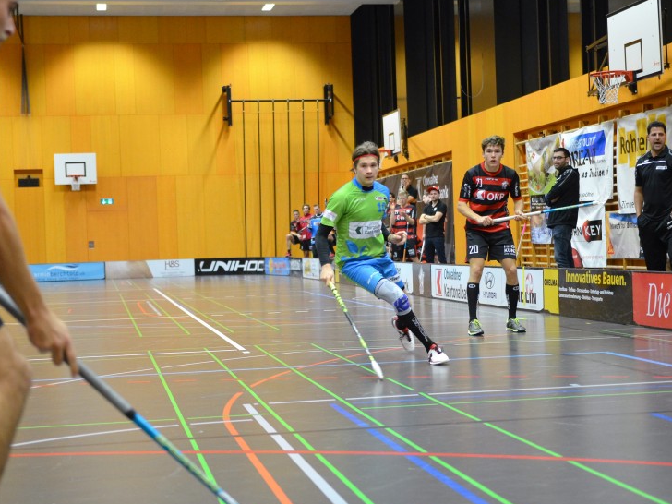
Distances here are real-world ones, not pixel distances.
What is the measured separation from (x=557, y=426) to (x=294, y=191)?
26819 millimetres

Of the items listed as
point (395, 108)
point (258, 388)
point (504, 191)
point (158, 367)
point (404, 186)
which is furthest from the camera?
point (395, 108)

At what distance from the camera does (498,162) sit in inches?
364

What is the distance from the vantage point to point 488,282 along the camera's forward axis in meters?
13.9

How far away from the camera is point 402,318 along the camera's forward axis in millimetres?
7753

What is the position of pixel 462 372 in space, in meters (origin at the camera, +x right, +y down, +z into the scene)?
(0.94, 0.90, 6.89)

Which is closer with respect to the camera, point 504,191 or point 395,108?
point 504,191

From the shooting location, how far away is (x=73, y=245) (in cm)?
3026

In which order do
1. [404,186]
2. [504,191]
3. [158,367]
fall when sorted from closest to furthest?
1. [158,367]
2. [504,191]
3. [404,186]

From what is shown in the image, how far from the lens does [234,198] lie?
31165 millimetres

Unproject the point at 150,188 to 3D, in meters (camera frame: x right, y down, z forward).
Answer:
(-6.13, -2.08, 30.70)

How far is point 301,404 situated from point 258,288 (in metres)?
15.3

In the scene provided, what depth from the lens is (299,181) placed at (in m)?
31.4

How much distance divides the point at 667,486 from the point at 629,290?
685cm

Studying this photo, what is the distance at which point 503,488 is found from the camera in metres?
3.65

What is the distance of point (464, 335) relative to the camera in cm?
950

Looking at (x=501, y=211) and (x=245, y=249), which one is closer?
(x=501, y=211)

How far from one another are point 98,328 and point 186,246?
19398 mm

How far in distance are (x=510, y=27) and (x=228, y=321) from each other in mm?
9862

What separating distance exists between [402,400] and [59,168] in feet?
85.4

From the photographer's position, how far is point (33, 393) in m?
6.55

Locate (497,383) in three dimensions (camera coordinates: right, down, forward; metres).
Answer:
(1.10, 0.90, 6.31)
